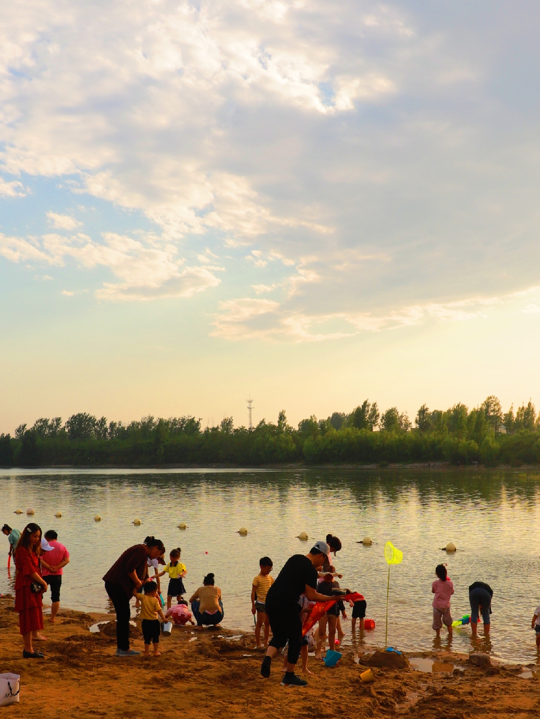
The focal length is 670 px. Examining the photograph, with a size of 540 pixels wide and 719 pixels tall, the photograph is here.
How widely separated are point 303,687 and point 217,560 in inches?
631

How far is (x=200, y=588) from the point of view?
1444 centimetres

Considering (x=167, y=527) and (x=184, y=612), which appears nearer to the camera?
(x=184, y=612)

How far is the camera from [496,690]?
9941 mm

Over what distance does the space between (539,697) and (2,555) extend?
22.6m

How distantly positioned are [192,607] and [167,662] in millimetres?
3828

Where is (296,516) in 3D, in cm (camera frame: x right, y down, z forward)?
(171, 1018, 4177)

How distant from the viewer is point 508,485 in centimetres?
7468

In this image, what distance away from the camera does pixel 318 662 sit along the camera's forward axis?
11.6 meters

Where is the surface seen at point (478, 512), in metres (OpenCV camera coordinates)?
(13.97, 10.41, 43.98)

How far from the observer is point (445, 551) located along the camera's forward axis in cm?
2698

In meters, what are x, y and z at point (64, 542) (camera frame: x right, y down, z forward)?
(-9.32, 8.40, 29.41)

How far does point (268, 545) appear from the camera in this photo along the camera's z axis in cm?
2905

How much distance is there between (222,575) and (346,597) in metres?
10.3

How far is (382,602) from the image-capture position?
17850 mm

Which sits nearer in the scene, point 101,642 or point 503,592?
point 101,642

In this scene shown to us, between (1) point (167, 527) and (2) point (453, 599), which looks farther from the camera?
(1) point (167, 527)

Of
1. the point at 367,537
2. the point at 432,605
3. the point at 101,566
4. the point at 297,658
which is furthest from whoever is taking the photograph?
the point at 367,537

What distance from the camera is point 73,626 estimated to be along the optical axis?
13.9 meters

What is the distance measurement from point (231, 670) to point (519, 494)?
182 ft

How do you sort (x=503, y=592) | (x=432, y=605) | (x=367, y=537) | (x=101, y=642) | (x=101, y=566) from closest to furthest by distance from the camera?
(x=101, y=642) → (x=432, y=605) → (x=503, y=592) → (x=101, y=566) → (x=367, y=537)

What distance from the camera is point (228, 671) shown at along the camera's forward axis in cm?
1011

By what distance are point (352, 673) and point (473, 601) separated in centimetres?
509
